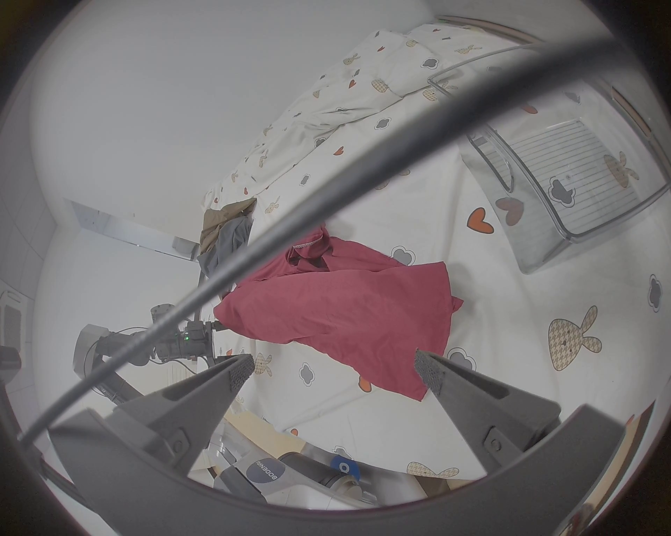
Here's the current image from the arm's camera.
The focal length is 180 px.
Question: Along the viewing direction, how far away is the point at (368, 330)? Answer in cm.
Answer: I'd say 22.4 centimetres.

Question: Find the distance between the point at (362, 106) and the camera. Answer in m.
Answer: Looks like 0.387 metres.

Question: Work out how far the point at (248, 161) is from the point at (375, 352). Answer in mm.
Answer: Around 1051 millimetres.

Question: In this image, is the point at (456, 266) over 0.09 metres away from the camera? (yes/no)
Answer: yes

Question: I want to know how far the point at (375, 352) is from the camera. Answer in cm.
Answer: The camera is 23.8 centimetres from the point at (375, 352).

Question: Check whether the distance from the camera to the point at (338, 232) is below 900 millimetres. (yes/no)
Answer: yes

